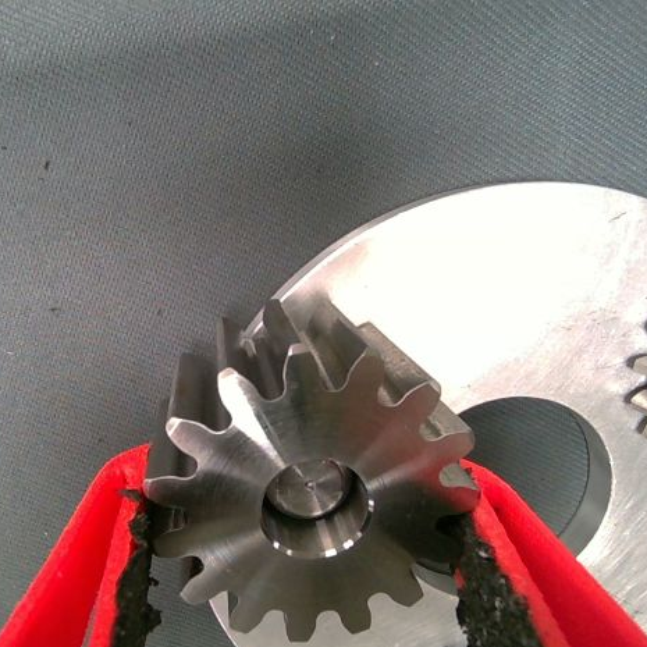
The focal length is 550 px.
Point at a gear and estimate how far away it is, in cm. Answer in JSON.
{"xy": [308, 483], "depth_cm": 8.4}
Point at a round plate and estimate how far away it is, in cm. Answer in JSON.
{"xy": [518, 288], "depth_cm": 10.9}
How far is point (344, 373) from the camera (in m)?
0.075
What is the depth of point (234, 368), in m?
0.076
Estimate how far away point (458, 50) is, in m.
0.104
